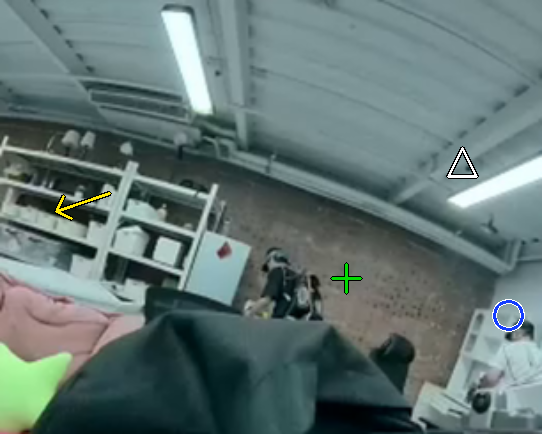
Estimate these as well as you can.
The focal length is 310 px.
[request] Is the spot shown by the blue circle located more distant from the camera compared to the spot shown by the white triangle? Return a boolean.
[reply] true
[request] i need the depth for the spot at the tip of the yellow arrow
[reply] about 361 centimetres
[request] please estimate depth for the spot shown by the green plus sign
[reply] about 398 centimetres
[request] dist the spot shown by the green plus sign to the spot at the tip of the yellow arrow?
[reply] about 383 centimetres
